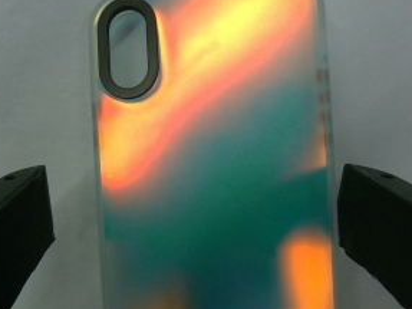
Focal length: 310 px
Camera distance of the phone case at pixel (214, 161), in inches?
The depth is 4.2 in.
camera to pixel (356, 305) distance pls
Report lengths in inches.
Close to 3.9 in.
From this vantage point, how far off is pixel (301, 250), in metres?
That's 0.100 m.
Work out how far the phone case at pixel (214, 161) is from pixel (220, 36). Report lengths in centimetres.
It comes to 4.2 cm.
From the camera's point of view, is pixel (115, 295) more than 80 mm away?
yes
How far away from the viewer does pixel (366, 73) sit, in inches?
4.4 in or so.
